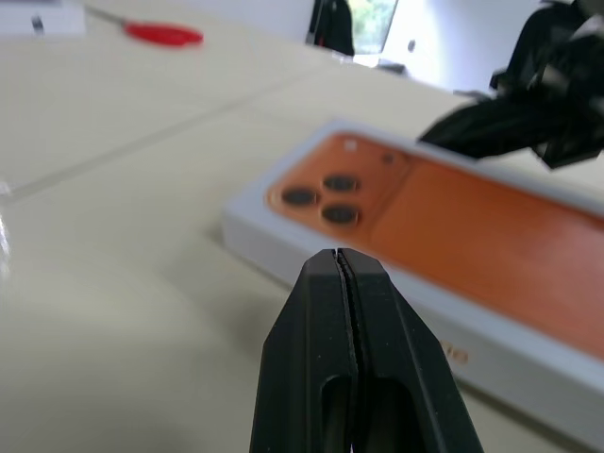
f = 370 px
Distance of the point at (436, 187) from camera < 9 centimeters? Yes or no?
no
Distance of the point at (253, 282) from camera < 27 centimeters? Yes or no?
yes
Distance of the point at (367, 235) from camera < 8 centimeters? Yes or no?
no
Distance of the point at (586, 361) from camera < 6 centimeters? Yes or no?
no
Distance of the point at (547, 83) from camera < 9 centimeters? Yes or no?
no
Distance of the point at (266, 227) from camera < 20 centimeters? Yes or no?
yes
